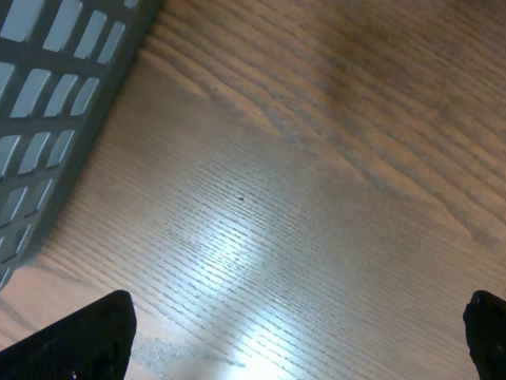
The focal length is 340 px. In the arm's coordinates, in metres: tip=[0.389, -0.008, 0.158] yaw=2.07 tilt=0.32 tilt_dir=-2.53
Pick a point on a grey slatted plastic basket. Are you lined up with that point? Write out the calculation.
Grey slatted plastic basket: pixel (46, 51)
Where the gripper would land: (303, 205)
Error right in the picture: about -0.115 m
Error up in the picture: about 0.086 m
Picture right, in the arm's axes = (cos(yaw), sin(yaw)) = (cos(2.07), sin(2.07)) = (-0.479, 0.878)
Picture up, in the arm's axes = (-sin(yaw), cos(yaw)) = (-0.878, -0.479)
Move = error right * picture right + error up * picture up = -0.115 * (-0.479, 0.878) + 0.086 * (-0.878, -0.479) = (-0.020, -0.142) m
Target = tip + move = (0.389, -0.008) + (-0.020, -0.142) = (0.369, -0.150) m
Distance to move = sqrt((-0.020)^2 + (-0.142)^2) = 0.143 m
Lined up (within 0.02 m)? 0.143 >= 0.02, so no
